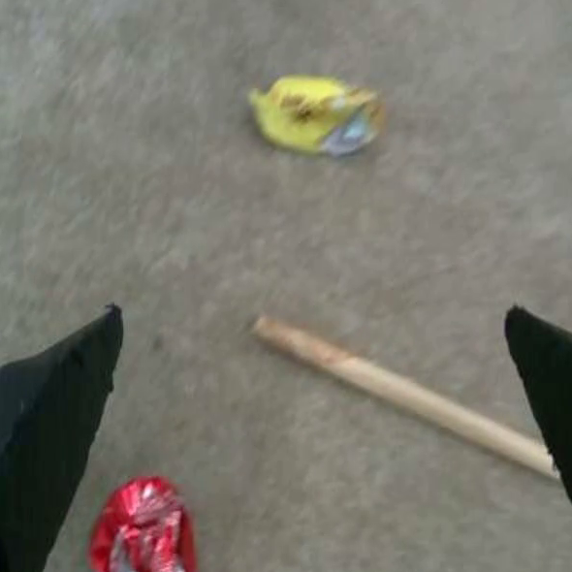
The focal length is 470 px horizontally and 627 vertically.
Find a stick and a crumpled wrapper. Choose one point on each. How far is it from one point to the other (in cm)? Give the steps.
Stick: pixel (403, 395), depth ~ 33.2 cm
Crumpled wrapper: pixel (141, 555), depth ~ 24.0 cm
Difference in the image plane ~ 16.7 cm
Depth difference = 33.2 - 24.0 = 9.2 cm
Straight-line distance = sqrt(difference in the image plane**2 + depth difference**2) = sqrt(16.7**2 + 9.2**2) = 19.1 cm
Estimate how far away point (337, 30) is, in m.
0.465
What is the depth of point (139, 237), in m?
0.348
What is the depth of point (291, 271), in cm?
36.1
